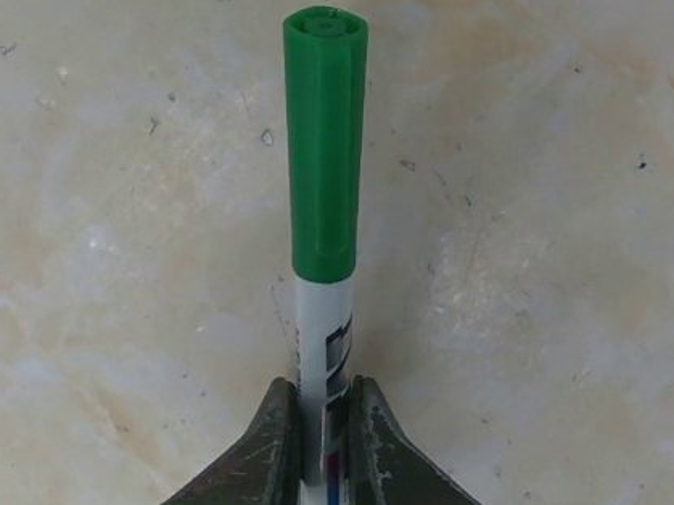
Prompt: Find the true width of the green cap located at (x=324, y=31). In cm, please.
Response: 1.0 cm.

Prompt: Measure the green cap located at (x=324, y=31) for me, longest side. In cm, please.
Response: 4.1 cm.

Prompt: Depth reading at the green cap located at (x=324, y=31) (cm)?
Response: 9.2 cm.

